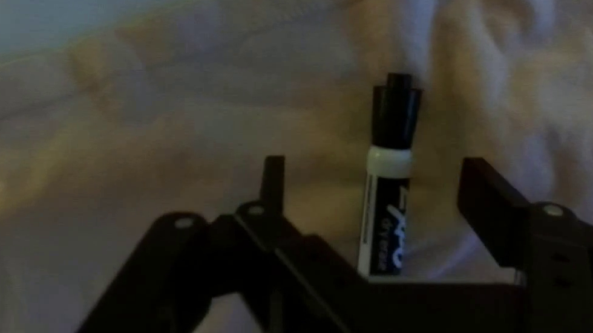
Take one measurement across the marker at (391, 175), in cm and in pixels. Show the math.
Real span ≈ 1.7 cm
Opposite edges: (366, 173), (410, 177)
Span in pixels = sqrt((410 - 366)^2 + (177 - 173)^2) = 44 px
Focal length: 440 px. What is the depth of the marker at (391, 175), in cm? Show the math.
Depth = focal length * real span / span in pixels = 440 * 1.7 / 44 = 17.0 cm
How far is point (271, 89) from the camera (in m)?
0.185
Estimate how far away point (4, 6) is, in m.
0.197
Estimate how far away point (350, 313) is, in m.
0.076
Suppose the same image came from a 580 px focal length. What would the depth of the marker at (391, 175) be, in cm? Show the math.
Depth = focal length * real span / span in pixels = 580 * 1.7 / 44 = 22.4 cm
